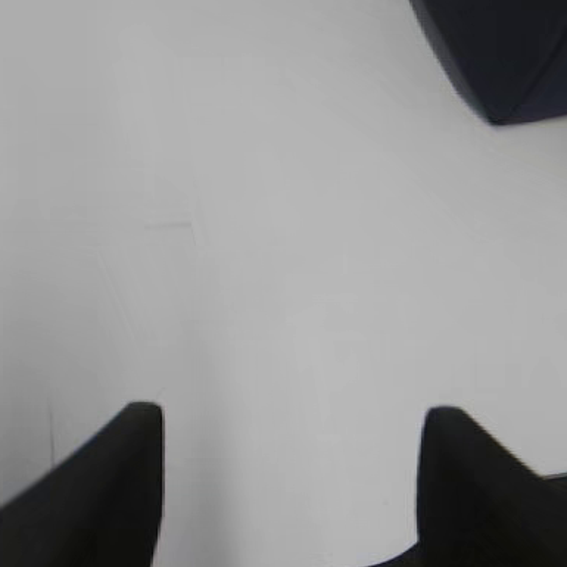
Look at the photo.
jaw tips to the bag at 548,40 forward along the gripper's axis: 320 mm.
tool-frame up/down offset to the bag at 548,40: Up by 58 mm.
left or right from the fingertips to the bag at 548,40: Right.
